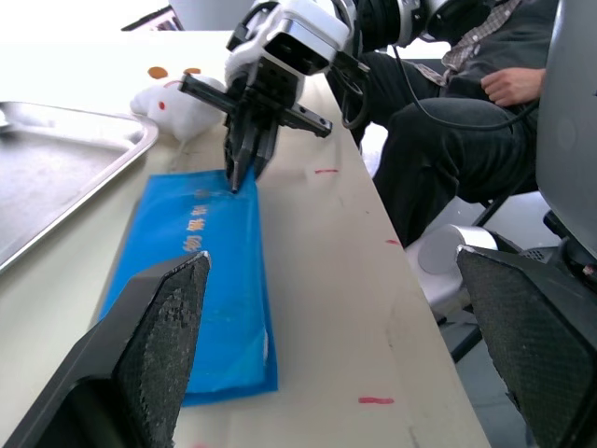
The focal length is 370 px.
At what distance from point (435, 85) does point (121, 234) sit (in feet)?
3.233

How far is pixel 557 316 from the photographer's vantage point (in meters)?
0.064

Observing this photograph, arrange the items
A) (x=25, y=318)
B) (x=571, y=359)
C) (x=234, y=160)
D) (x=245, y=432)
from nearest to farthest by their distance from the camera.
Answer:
(x=571, y=359) → (x=245, y=432) → (x=25, y=318) → (x=234, y=160)

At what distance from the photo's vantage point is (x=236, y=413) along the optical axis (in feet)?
0.567

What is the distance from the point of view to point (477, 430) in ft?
0.549

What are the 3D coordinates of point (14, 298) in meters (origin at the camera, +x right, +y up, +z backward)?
(-0.170, -0.044, -0.218)

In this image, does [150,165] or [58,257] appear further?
[150,165]

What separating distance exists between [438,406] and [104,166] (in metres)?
0.316

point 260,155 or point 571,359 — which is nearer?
point 571,359

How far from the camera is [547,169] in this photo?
237 mm

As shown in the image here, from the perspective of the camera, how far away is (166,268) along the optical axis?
8.1 cm

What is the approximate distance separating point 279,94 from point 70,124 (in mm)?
224

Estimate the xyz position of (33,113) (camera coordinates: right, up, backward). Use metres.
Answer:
(-0.262, 0.111, -0.360)

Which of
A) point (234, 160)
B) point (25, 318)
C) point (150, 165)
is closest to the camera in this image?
point (25, 318)

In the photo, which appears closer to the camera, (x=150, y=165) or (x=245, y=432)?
(x=245, y=432)

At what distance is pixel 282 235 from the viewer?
26.1 cm

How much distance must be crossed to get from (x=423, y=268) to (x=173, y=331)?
410mm

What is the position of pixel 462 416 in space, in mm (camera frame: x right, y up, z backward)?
(78, -90, -171)

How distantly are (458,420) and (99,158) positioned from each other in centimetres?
34.2

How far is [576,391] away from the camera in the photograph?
60 millimetres

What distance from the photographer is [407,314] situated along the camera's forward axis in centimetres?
21.3

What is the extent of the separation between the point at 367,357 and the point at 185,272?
0.138 metres

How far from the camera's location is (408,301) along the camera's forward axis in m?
0.219
